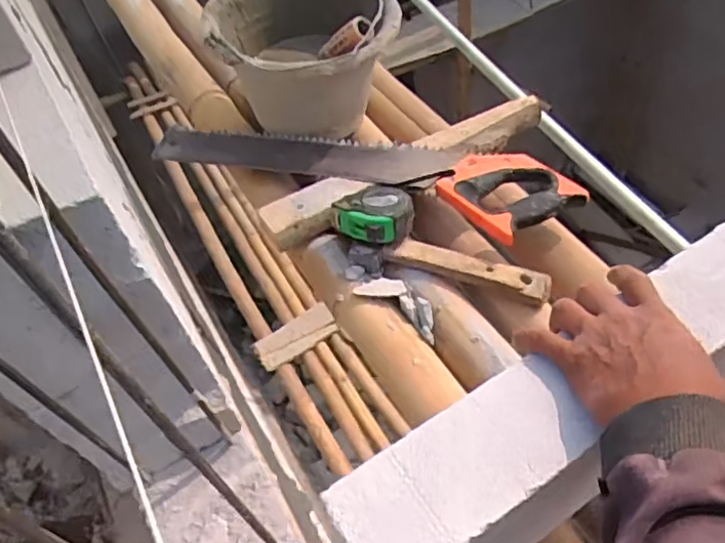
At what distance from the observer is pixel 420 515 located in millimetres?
378

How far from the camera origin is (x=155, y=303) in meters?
0.551

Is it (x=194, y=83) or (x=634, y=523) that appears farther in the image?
(x=194, y=83)

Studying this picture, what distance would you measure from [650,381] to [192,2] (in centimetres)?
114.4

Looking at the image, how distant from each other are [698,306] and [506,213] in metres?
0.283

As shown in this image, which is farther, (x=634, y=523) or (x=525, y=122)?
(x=525, y=122)

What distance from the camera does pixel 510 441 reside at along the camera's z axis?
1.310 ft

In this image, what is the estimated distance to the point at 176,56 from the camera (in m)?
1.057

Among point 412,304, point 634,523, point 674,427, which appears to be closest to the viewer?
point 634,523

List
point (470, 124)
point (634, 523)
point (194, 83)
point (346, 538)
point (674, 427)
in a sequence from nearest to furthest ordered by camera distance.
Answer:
point (634, 523), point (674, 427), point (346, 538), point (470, 124), point (194, 83)

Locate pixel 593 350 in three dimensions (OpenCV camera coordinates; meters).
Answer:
(0.147, 0.050, 0.401)

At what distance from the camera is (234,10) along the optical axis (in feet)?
3.002

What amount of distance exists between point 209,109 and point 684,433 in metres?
0.835

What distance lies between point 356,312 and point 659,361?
0.386 meters

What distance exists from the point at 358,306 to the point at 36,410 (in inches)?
12.69

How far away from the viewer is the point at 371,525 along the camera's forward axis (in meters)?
0.377

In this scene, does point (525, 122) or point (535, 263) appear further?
point (525, 122)

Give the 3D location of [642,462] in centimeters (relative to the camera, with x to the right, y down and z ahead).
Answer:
(13.6, 9.3, 30.6)

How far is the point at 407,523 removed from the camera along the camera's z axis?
37.6cm

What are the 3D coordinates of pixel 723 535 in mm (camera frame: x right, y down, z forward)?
(155, 113, 271)

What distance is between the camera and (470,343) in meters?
0.675

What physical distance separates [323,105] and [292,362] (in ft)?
5.491

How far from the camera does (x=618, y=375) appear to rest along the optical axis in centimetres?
37.9
